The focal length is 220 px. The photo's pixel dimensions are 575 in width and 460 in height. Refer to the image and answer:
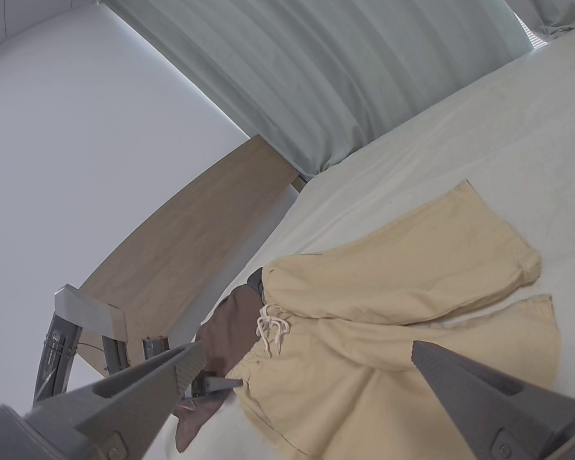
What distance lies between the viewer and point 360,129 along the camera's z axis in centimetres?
107.8

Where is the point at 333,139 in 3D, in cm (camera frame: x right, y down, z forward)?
(25.9, -52.3, 121.4)

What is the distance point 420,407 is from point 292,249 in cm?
59.0

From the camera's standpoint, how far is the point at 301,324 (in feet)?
1.254

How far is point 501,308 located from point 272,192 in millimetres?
1251

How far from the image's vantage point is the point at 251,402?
30.5 centimetres

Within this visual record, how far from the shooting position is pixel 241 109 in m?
1.314

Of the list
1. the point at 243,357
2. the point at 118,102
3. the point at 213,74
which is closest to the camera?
the point at 243,357

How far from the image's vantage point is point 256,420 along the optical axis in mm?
265

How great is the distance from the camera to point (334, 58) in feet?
3.023

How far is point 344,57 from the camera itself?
2.865ft

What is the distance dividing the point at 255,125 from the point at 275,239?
32.56 inches

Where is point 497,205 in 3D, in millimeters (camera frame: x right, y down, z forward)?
(287, -35, 227)

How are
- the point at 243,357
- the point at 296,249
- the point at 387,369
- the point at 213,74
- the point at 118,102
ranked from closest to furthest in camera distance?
the point at 387,369 < the point at 243,357 < the point at 296,249 < the point at 118,102 < the point at 213,74

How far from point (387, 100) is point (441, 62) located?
311 mm

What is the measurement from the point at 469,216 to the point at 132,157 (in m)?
1.372

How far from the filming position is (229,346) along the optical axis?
1.502 ft

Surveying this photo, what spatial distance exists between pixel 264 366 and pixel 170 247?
780 millimetres

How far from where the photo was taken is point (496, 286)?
0.148 meters

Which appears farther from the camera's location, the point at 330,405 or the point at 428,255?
the point at 428,255

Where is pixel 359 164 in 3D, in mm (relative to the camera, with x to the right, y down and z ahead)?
(311, -286, 912)

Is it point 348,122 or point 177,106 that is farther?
point 177,106

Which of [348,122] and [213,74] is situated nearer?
[348,122]
